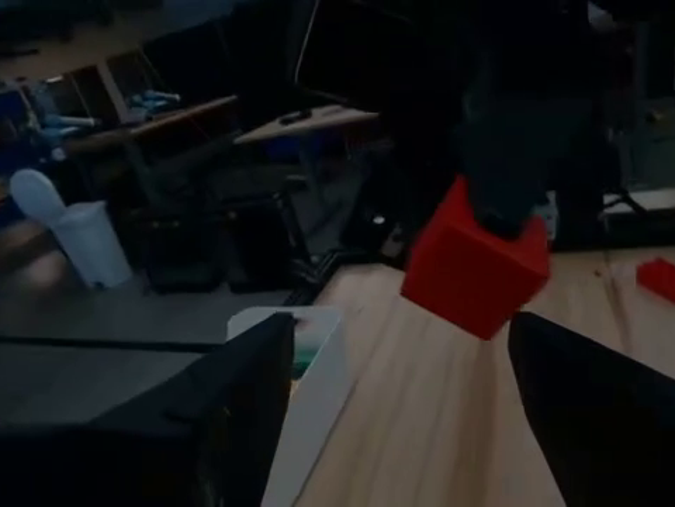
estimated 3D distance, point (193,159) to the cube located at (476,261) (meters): 3.82
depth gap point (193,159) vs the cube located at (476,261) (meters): 3.57
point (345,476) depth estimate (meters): 0.38
